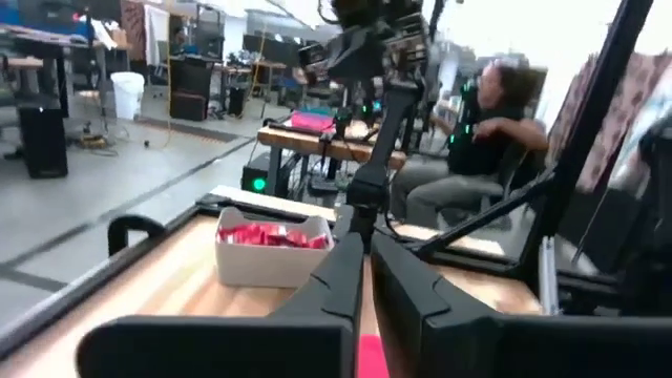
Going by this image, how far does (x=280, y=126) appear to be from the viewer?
6.287 feet

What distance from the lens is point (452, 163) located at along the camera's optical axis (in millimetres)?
2020

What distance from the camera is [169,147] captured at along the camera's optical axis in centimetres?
397.8

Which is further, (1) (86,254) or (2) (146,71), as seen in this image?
(2) (146,71)

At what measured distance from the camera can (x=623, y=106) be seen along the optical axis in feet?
9.255

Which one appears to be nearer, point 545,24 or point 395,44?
point 395,44

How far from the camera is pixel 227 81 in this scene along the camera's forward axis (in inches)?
211.59

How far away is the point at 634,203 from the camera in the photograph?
2219 mm

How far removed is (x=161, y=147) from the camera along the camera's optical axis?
12.948ft

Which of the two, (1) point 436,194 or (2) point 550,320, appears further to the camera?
(1) point 436,194

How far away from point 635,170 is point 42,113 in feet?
14.251

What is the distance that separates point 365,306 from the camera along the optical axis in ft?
1.856

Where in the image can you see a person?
[485,116]

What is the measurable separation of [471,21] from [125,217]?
5.089 metres

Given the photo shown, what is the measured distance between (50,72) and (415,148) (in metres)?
3.661

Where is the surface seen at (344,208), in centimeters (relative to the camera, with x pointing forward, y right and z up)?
(87.7, 1.7, -4.2)

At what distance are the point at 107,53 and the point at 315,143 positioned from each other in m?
4.266

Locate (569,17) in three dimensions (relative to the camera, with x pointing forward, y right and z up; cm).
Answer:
(405.6, 279.2, 210.5)
